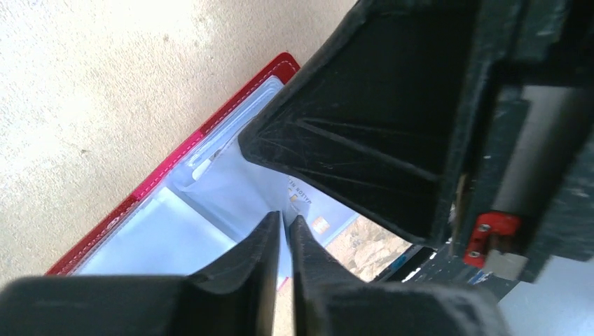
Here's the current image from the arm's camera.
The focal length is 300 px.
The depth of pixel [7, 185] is twelve centimetres.
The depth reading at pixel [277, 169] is eleven centimetres.
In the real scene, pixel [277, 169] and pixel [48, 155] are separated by ten centimetres, point to point.
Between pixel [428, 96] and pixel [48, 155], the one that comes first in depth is pixel [428, 96].
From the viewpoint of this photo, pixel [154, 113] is fourteen centimetres away.
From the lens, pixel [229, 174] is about sixteen centimetres away.
